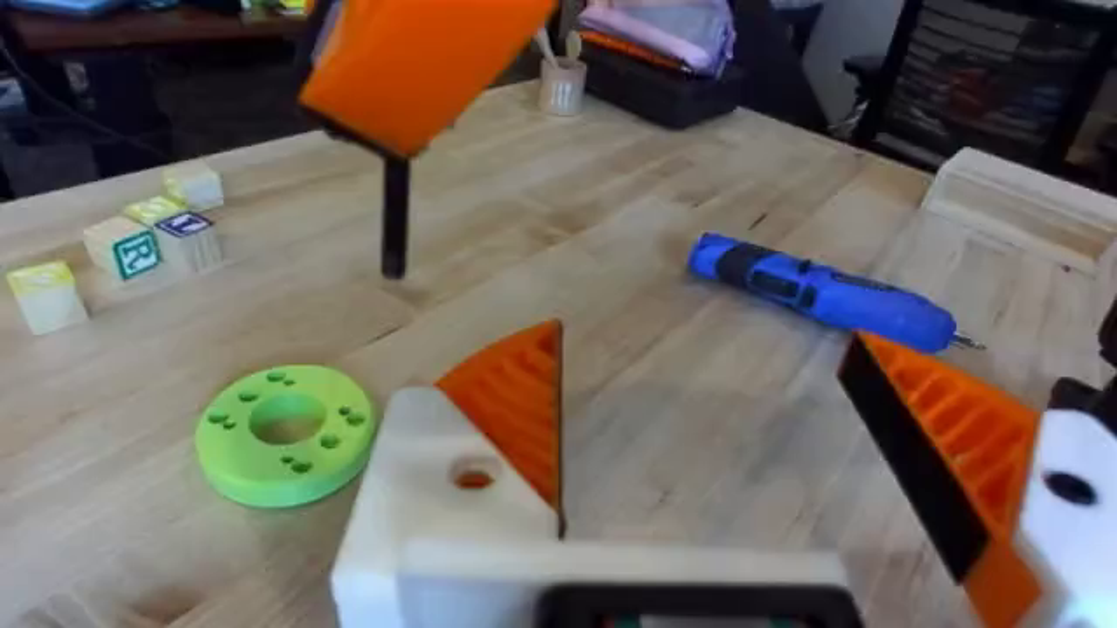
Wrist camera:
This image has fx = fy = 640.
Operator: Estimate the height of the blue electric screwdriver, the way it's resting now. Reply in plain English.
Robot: In this pose, the height of the blue electric screwdriver is 0.044 metres.
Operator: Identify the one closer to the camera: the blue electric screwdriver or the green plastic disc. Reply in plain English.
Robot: Depth-wise, of the blue electric screwdriver and the green plastic disc, the nearer is the green plastic disc.
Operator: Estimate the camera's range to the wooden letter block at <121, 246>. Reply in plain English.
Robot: Looking through the camera, the wooden letter block at <121, 246> is about 0.441 metres away.
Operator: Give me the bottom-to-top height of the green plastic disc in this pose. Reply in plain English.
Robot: The green plastic disc rises 0.021 metres from the work surface.
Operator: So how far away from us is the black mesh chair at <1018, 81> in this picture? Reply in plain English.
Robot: The picture puts the black mesh chair at <1018, 81> at a depth of 1.476 metres.
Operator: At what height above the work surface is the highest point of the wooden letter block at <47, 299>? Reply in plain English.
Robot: The top of the wooden letter block at <47, 299> is 0.032 metres above the work surface.
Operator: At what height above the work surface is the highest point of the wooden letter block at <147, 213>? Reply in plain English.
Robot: Measured up from the work surface, the highest point of the wooden letter block at <147, 213> is at 0.030 metres.
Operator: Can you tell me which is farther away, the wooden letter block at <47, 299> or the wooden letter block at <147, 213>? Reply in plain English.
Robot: In this photo, of the wooden letter block at <47, 299> and the wooden letter block at <147, 213>, the more distant one is the wooden letter block at <147, 213>.
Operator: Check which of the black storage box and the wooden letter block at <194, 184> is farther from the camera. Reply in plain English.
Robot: Of the black storage box and the wooden letter block at <194, 184>, the one sitting further away is the black storage box.
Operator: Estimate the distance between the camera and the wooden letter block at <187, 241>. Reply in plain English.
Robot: By my estimate, the wooden letter block at <187, 241> is 0.457 metres from the camera.
